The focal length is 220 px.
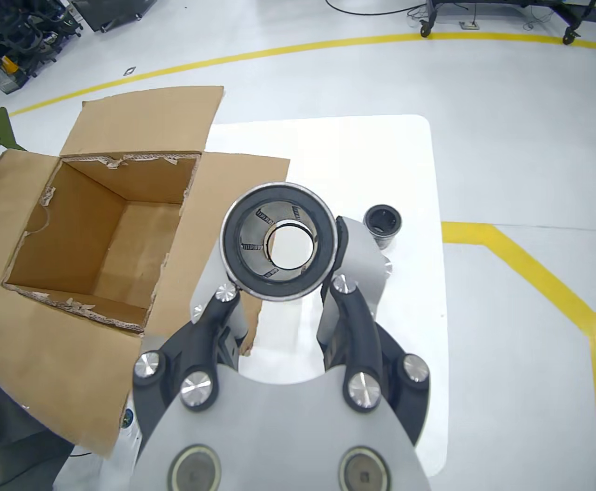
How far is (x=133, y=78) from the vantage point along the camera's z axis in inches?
81.70

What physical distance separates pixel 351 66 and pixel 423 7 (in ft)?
2.697

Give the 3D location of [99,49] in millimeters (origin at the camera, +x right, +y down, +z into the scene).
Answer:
(-2529, -2560, 2707)

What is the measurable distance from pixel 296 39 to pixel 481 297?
2180mm

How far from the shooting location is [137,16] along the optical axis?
2.696 meters

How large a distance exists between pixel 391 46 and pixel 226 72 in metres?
1.281

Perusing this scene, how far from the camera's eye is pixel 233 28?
2.031m

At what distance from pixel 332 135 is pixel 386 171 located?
144 millimetres

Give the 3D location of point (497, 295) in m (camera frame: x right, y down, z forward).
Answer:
(0.812, 0.222, 0.790)

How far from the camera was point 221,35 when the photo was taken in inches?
80.12

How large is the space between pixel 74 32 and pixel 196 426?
5.235 metres

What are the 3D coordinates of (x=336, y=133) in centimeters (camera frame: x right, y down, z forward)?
(10.4, -22.5, 46.8)

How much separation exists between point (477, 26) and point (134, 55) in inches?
127.91

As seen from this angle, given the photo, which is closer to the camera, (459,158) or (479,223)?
(479,223)

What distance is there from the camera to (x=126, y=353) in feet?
0.726

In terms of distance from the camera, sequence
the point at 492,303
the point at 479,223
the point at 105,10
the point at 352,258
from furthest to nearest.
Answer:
the point at 105,10
the point at 479,223
the point at 492,303
the point at 352,258

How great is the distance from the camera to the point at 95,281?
445 mm

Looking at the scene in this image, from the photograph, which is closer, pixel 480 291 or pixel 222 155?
pixel 222 155

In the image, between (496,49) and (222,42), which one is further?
(222,42)

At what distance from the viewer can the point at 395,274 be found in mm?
346

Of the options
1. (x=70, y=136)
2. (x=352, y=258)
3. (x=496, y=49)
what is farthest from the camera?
(x=496, y=49)

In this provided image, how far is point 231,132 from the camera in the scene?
0.532 m

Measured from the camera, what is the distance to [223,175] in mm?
279
